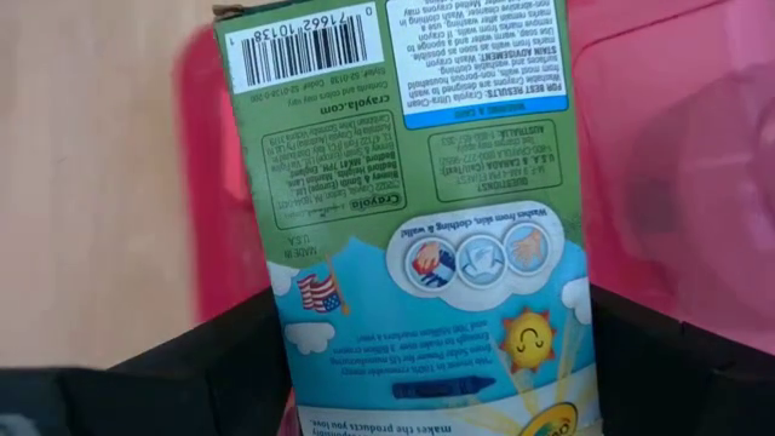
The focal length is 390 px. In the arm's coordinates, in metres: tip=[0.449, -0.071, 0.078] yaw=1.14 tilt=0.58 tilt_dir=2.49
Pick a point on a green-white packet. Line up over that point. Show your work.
Green-white packet: pixel (417, 207)
Where the gripper would land: (428, 287)
Gap right in the image ≈ -0.010 m
Gap up in the image ≈ 0.015 m
Image right, in the arm's axes = (cos(yaw), sin(yaw)) = (cos(1.14), sin(1.14)) = (0.418, 0.909)
Image up, in the arm's axes = (-sin(yaw), cos(yaw)) = (-0.909, 0.418)
Move = gap right · image right + gap up · image up = -0.010 · (0.418, 0.909) + 0.015 · (-0.909, 0.418) = (-0.018, -0.003) m
Goal = tip + move = (0.449, -0.071) + (-0.018, -0.003) = (0.431, -0.074) m
Length of the move = √((-0.018)² + (-0.003)²) = 0.018 m
Lined up before moving (within 0.02 m)? 0.018 < 0.02, so yes
